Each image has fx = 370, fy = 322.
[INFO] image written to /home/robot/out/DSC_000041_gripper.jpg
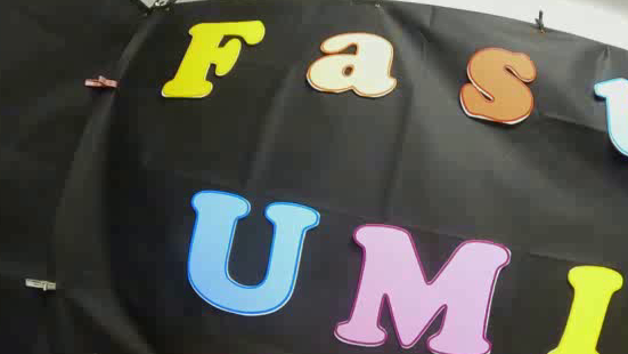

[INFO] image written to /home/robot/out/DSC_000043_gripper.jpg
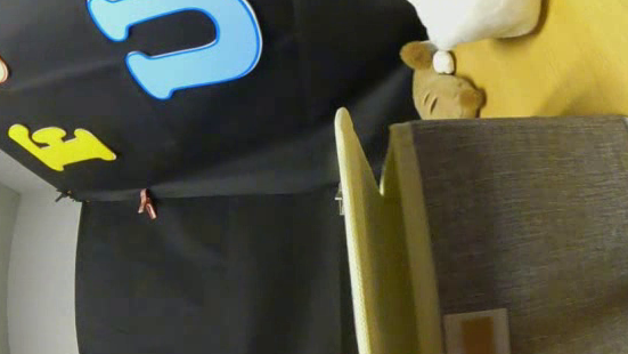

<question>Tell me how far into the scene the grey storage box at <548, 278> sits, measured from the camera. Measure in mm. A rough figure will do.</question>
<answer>The grey storage box at <548, 278> sits about 147 mm away.</answer>
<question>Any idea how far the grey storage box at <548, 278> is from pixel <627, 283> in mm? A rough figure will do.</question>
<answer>About 53 mm, straight-line.</answer>
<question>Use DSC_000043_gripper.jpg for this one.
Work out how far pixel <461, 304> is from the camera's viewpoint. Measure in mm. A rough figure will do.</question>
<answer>Looks like 150 mm.</answer>
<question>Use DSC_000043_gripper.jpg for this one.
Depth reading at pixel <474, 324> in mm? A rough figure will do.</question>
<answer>Close to 145 mm.</answer>
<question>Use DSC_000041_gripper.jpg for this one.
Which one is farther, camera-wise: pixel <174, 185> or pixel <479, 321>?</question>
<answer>Pixel <174, 185>, I'd say.</answer>
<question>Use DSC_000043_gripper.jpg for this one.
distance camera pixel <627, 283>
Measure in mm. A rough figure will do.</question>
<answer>About 137 mm from the camera.</answer>
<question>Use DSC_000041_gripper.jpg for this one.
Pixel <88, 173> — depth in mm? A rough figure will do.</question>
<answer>About 1026 mm from the camera.</answer>
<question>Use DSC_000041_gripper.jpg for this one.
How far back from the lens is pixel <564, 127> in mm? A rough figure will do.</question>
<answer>Maybe 779 mm.</answer>
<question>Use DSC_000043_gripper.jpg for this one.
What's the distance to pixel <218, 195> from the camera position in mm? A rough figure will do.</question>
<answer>I'd say 1217 mm.</answer>
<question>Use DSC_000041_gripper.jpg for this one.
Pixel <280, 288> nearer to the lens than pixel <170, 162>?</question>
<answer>yes</answer>
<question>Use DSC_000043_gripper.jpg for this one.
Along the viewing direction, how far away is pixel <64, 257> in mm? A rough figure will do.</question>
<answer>Roughly 1268 mm from the viewpoint.</answer>
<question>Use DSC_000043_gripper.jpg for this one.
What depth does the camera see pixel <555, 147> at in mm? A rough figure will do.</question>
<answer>Roughly 169 mm.</answer>
